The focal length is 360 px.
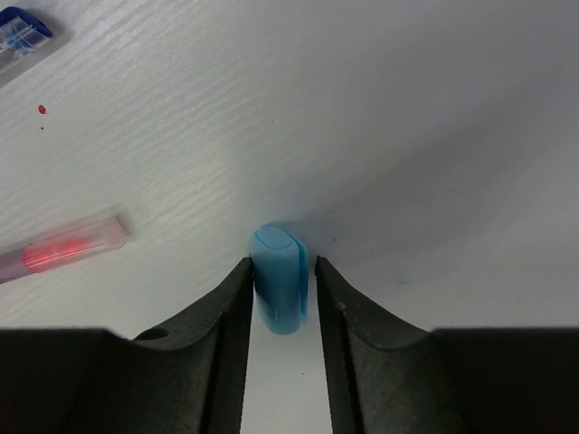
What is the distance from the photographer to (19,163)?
13.2 cm

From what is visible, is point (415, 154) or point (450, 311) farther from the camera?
point (450, 311)

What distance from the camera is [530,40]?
11.3 centimetres

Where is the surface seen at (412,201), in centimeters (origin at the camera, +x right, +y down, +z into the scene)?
(4.9, -0.7, 13.8)

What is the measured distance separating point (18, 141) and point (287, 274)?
11.0 centimetres

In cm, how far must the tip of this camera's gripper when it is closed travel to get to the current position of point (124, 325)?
8.4

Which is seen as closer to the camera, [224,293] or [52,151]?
[224,293]

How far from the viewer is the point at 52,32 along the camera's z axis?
11.2 cm

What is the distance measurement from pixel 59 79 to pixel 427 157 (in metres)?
0.13

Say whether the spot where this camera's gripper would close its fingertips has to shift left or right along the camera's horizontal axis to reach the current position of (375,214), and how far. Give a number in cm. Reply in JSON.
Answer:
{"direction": "right", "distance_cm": 3.7}

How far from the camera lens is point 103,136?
12.7 cm

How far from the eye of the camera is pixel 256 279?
5.49 inches

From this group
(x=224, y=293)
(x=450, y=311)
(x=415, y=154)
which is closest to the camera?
(x=224, y=293)

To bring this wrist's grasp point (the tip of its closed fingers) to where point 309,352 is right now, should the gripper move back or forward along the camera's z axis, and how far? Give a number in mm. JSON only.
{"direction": "forward", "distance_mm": 26}

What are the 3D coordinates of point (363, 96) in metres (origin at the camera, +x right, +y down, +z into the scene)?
(0.026, -0.042, 0.121)

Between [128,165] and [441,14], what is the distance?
11.9cm

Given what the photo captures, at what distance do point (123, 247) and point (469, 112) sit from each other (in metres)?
0.14

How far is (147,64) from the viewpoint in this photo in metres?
0.12

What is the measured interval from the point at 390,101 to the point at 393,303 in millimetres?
89

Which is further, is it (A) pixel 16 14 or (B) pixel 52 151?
(B) pixel 52 151

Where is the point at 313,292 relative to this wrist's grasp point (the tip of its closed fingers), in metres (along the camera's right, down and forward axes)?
(0.013, 0.013, 0.010)

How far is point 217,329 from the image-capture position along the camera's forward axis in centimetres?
8.0

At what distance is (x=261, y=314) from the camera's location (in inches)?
5.77

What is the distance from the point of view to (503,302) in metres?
0.16

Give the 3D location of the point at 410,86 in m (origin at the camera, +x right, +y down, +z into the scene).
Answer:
(0.041, -0.045, 0.119)

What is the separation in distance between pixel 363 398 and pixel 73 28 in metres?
0.13

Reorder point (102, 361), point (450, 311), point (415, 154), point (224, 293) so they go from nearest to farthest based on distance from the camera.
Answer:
point (102, 361) → point (224, 293) → point (415, 154) → point (450, 311)
